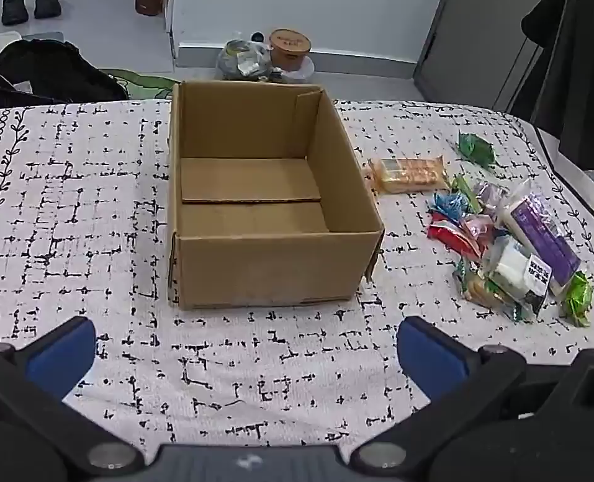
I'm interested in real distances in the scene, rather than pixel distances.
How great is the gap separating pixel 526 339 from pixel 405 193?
0.22 metres

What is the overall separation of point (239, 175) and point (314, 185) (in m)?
0.08

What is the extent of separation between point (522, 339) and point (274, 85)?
352mm

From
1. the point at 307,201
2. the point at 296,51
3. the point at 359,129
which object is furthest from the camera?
the point at 296,51

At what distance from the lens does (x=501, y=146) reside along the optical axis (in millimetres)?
620

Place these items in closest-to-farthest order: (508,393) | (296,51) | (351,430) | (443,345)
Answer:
(508,393) < (443,345) < (351,430) < (296,51)

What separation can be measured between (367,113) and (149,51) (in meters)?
1.17

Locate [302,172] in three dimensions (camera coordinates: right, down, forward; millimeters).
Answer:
(6, -75, 504)

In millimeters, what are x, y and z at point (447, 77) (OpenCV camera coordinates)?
(557, -579, 1542)

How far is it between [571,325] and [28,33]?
1874 millimetres

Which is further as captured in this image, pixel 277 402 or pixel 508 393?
pixel 277 402

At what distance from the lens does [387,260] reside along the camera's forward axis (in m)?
0.45

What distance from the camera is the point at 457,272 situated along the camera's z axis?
45.4cm

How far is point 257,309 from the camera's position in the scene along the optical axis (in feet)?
1.28

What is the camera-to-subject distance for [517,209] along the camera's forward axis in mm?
459

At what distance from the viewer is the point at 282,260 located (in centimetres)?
33.6

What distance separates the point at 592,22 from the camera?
19.95 inches

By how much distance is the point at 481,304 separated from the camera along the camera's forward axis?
0.43 m

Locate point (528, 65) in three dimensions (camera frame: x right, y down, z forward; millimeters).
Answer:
(696, -497, 1167)

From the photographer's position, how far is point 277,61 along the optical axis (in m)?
1.38

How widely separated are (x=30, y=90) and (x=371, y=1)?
3.789ft

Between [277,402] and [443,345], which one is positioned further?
[277,402]

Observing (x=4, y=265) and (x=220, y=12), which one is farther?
(x=220, y=12)
